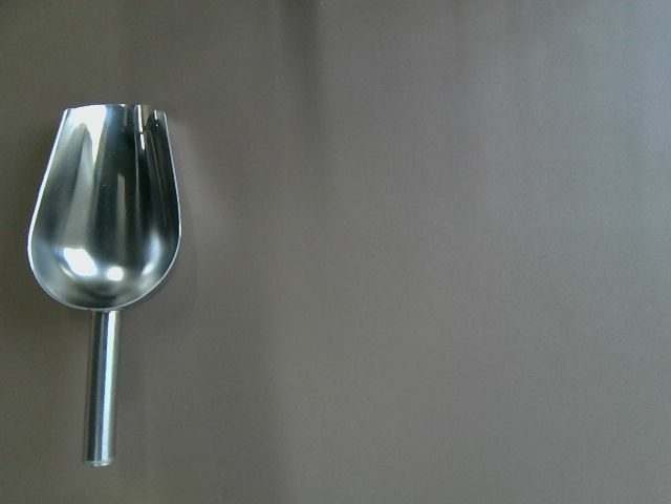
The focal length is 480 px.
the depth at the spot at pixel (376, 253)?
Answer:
About 0.354 meters
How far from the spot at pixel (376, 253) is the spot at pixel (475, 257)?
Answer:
About 0.072 meters
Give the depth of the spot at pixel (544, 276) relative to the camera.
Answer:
About 0.355 meters
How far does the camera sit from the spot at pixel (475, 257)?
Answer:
About 0.354 meters
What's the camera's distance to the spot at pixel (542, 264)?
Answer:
About 0.355 meters
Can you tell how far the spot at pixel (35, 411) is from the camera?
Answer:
About 0.351 meters
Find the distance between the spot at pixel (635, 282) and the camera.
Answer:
About 0.356 meters
